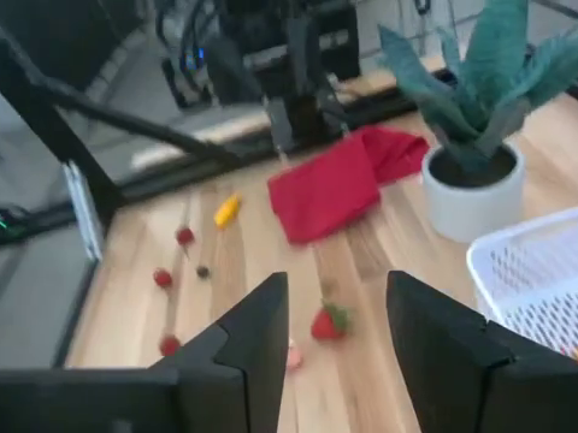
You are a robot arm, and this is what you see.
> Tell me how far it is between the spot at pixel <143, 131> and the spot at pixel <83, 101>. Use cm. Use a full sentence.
Measured point to point, the spot at pixel <143, 131> and the spot at pixel <83, 101> are 9.0 cm apart.
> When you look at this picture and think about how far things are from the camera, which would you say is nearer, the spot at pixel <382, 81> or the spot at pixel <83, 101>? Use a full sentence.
Between the spot at pixel <83, 101> and the spot at pixel <382, 81>, the nearer to the camera turns out to be the spot at pixel <83, 101>.
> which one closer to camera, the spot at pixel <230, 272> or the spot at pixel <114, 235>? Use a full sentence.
In the depth comparison of the spot at pixel <230, 272> and the spot at pixel <114, 235>, the closer one is the spot at pixel <230, 272>.
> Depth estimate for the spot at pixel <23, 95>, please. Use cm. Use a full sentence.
From where the picture was taken, the spot at pixel <23, 95> is about 54.5 cm away.
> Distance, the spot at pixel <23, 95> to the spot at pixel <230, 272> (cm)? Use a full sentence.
The distance separating the spot at pixel <23, 95> and the spot at pixel <230, 272> is roughly 38.0 cm.
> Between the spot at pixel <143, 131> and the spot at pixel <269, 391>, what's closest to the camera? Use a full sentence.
Measured from the camera, the closer of the spot at pixel <143, 131> and the spot at pixel <269, 391> is the spot at pixel <269, 391>.
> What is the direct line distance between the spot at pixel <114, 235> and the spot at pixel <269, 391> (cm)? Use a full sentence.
Between the spot at pixel <114, 235> and the spot at pixel <269, 391>, the distance is 62.9 cm.
